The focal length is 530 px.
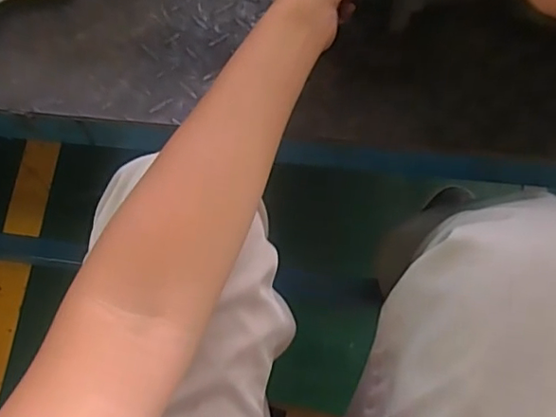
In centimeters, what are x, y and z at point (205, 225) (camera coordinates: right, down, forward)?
(-4.1, 1.0, 28.0)

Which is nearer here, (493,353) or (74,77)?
(493,353)

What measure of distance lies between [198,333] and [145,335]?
39 mm

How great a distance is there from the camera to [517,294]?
34.8cm

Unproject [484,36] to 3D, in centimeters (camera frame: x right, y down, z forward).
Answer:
(16.9, -14.4, 49.2)

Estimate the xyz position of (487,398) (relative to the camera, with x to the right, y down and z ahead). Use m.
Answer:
(0.127, 0.120, 0.348)

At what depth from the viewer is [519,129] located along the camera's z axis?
18.09 inches

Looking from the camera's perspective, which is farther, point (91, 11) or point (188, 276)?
point (91, 11)

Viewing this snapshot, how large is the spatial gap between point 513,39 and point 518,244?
0.710ft

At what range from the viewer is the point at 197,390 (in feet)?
1.08

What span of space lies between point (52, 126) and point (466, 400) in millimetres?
379

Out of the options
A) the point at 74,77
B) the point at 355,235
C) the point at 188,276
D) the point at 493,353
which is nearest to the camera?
the point at 188,276

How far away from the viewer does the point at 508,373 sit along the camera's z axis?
344mm

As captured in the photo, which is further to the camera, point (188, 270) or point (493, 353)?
point (493, 353)

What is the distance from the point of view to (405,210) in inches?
32.36

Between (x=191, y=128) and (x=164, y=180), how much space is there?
0.04 meters

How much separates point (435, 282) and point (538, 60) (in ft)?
0.73

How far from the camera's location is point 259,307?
35.5 centimetres

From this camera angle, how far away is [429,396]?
0.37 metres

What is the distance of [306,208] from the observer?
0.84 metres

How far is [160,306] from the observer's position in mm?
255

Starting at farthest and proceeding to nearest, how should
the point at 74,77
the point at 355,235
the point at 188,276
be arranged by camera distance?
the point at 355,235
the point at 74,77
the point at 188,276

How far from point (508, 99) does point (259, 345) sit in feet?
0.95
